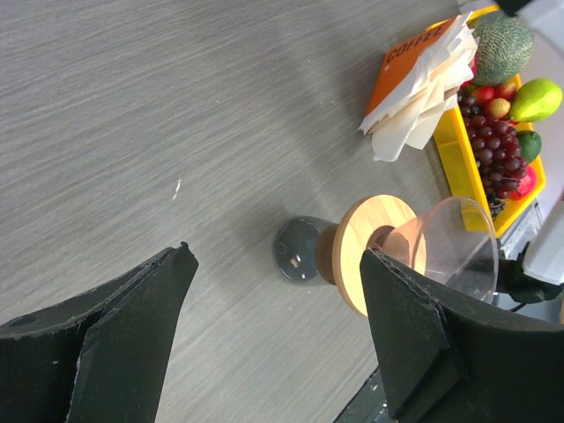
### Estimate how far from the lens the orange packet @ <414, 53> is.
47.2 centimetres

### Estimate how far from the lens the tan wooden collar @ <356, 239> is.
31.1 centimetres

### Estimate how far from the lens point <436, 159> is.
61.7 centimetres

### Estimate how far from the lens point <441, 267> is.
33.7 centimetres

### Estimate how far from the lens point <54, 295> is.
30.7 centimetres

